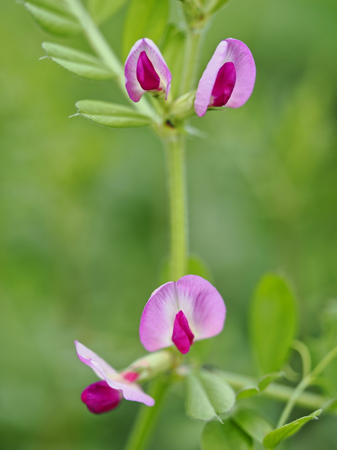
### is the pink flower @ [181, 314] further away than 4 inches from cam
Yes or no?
yes

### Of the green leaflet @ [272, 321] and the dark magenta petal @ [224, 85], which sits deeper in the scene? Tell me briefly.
Probably the green leaflet.

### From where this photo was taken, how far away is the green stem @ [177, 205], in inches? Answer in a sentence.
Its depth is about 5 inches.

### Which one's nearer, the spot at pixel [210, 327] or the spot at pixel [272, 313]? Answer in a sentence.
The spot at pixel [210, 327] is closer to the camera.

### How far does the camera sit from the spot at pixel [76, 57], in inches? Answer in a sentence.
That's 6 inches.

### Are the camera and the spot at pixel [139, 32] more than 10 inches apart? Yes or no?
no

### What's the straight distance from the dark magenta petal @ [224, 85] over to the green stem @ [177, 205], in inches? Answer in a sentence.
My estimate is 1 inch.

